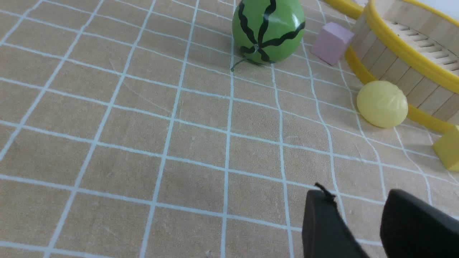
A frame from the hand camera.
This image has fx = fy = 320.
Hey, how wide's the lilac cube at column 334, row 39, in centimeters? Around 3.9 cm across.
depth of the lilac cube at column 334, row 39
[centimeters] That's 39.6 cm.
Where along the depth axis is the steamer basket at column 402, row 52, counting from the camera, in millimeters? 364 mm or so.
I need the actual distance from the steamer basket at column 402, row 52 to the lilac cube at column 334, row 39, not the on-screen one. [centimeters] Approximately 7.7 cm.
